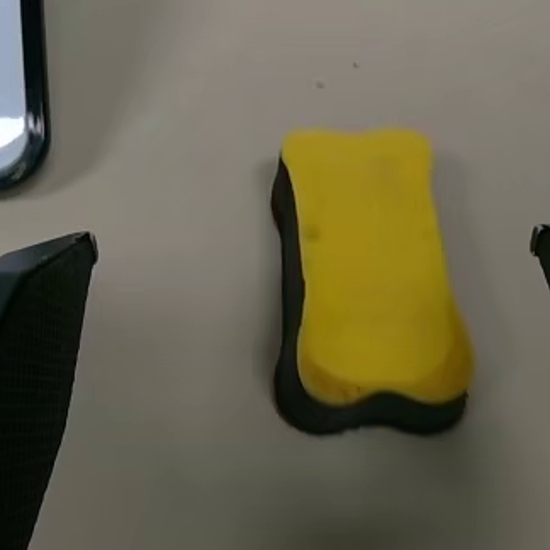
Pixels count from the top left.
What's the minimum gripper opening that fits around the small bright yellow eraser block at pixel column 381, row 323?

Close to 3.0cm.

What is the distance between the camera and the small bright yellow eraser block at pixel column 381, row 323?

Roughly 12.7cm.

